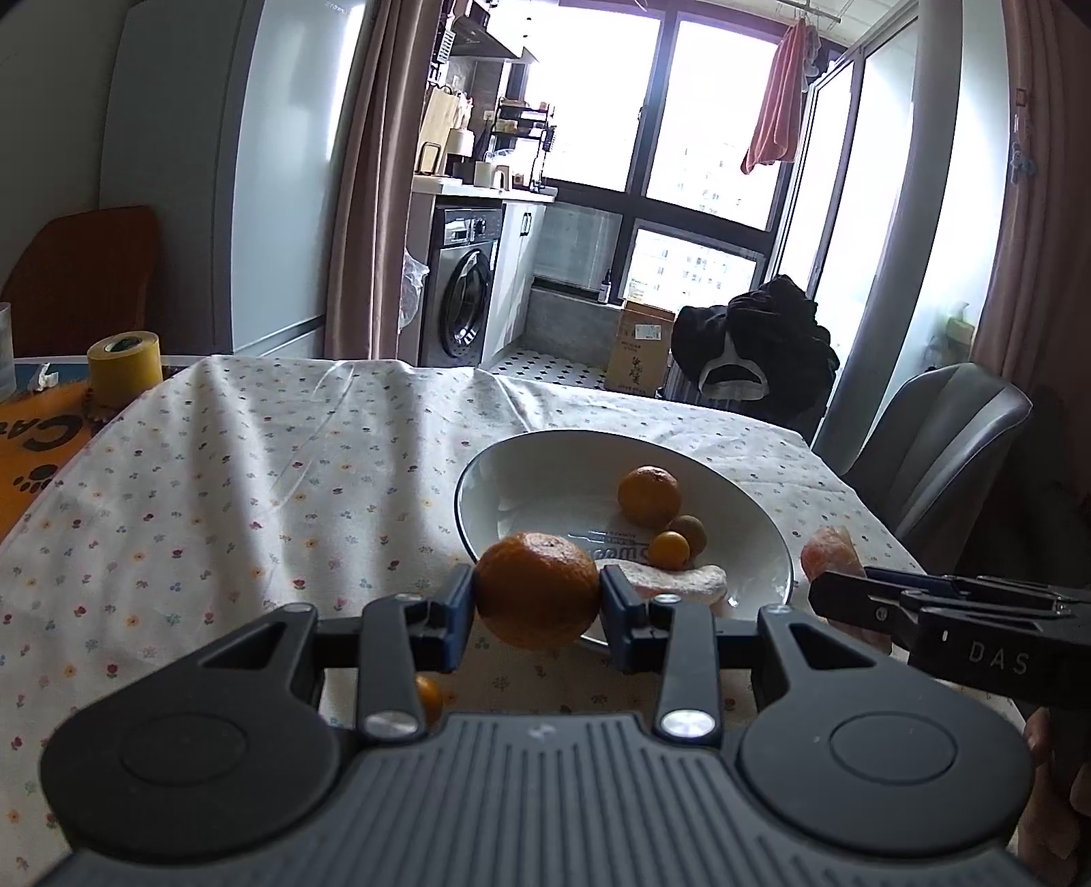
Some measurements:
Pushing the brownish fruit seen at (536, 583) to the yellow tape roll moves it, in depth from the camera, farther
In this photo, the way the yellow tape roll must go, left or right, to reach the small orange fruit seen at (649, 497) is right.
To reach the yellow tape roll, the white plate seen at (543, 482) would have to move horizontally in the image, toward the left.
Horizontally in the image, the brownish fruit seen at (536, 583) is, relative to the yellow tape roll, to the right.
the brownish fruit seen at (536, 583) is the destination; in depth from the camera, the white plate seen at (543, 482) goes closer
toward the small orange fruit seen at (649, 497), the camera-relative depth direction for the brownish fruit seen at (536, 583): farther
